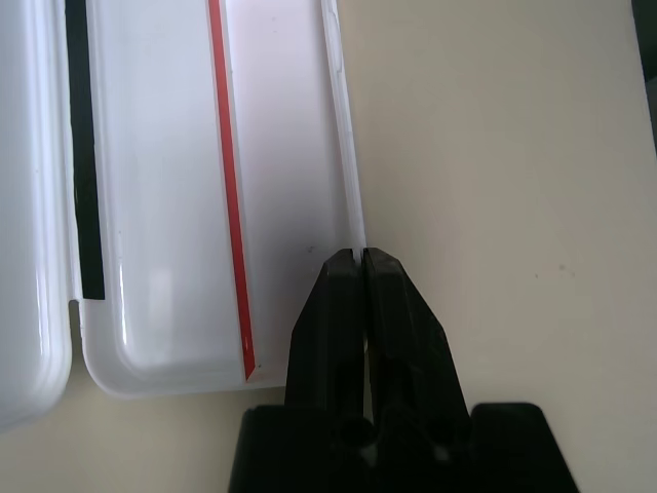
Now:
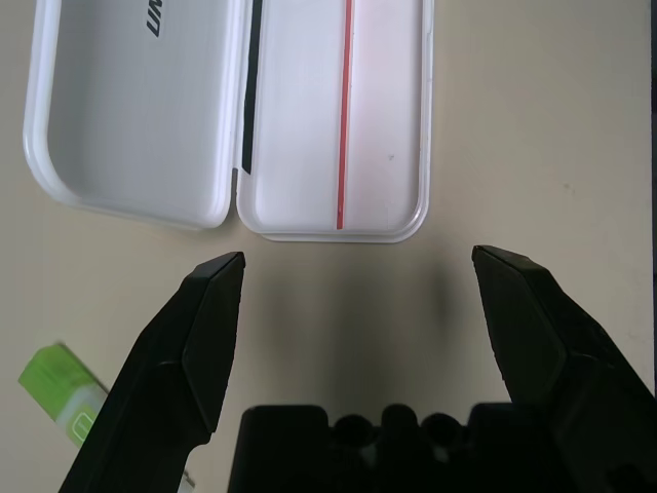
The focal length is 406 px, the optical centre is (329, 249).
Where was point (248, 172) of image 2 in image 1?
[101, 298]
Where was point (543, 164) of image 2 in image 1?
[534, 238]
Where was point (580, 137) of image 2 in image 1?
[578, 193]
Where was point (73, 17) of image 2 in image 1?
out of view
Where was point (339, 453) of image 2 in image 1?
on the gripper
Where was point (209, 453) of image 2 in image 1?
out of view
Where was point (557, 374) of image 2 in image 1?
on the gripper
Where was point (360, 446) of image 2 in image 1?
on the gripper
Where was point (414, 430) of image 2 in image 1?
on the gripper
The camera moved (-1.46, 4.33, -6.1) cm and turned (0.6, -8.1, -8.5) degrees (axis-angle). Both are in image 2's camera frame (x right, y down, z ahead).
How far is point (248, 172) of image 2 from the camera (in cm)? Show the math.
Match in image 1: (101, 298)
Lens distortion: small
With the camera's turn undone = (101, 298) rotated by (-0.6, 8.1, 8.5) degrees = (166, 271)
Parallax in y = 271 - 172 = 99 px
Pixels from centre = 271 - 249 = 22 px
Depth = (focal length * move down - pixels from centre * move ahead) / parallax = (406 * 4.33 - 22 * (-6.1)) / 99 = (1757.98 - (-134.2)) / 99 = 1892.18 / 99 = 19.1 cm
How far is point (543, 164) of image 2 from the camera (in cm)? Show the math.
Match in image 1: (534, 238)
Lens distortion: small
With the camera's turn undone = (534, 238) rotated by (-0.6, 8.1, 8.5) degrees = (611, 279)
Parallax in y = 279 - 164 = 115 px
Pixels from centre = 279 - 249 = 30 px
Depth = (focal length * move down - pixels from centre * move ahead) / parallax = (406 * 4.33 - 30 * (-6.1)) / 115 = (1757.98 - (-183)) / 115 = 1940.98 / 115 = 16.9 cm
